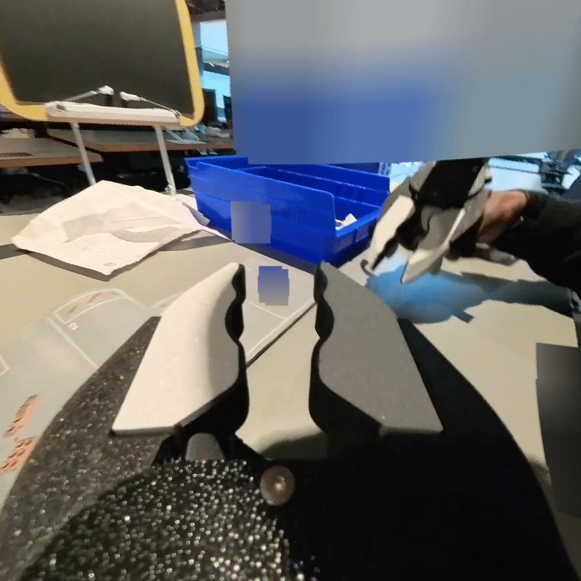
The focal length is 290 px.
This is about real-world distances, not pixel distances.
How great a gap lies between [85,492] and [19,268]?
398mm

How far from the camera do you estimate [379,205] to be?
0.517 m

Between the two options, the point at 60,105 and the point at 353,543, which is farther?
the point at 60,105

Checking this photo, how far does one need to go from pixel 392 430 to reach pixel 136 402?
58mm

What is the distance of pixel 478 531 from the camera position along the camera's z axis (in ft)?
0.149

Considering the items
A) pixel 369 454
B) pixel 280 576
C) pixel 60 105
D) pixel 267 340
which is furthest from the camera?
pixel 60 105

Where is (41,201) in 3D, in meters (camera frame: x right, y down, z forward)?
(-2.253, -0.814, 2.515)

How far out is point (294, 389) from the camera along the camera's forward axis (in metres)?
0.221

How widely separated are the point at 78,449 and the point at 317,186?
577 mm

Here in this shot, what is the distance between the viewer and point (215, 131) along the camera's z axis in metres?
2.417

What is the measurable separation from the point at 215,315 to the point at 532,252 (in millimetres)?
419

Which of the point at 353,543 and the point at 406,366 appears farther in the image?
the point at 406,366

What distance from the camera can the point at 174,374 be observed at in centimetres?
7.3

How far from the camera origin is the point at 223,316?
0.301ft

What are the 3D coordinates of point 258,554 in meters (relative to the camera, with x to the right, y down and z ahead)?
(-0.005, 0.038, 0.042)

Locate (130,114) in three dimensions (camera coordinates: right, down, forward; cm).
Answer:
(-28.2, -30.9, 49.1)

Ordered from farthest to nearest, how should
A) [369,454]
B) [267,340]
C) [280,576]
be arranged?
[267,340] > [369,454] > [280,576]

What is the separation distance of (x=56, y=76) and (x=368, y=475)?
633 millimetres

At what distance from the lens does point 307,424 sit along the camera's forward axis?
0.647 feet

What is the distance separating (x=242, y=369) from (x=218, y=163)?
0.530 meters

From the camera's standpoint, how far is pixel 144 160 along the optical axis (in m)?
1.685

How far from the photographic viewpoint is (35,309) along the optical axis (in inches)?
10.50
